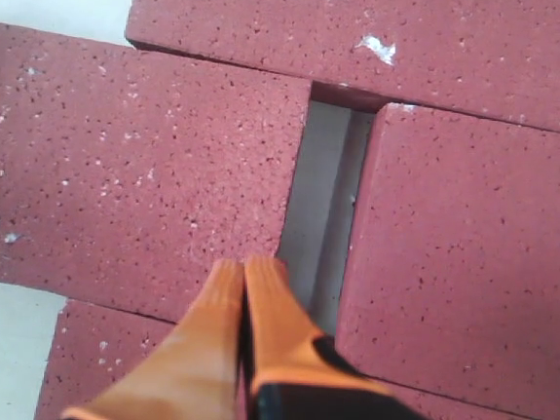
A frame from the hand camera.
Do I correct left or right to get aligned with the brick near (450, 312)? right
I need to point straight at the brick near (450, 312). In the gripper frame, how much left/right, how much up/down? right by 8.7 cm, down by 5.7 cm
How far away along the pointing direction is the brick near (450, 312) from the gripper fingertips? 6.8 cm
